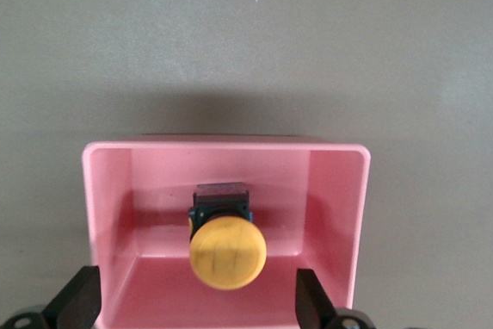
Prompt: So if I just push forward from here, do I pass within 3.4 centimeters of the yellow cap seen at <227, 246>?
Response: yep

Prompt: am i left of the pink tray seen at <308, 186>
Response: yep

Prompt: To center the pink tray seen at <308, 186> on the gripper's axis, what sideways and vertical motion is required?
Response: right 74 millimeters, up 28 millimeters

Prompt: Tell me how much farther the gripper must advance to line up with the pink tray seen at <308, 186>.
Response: 83 millimeters

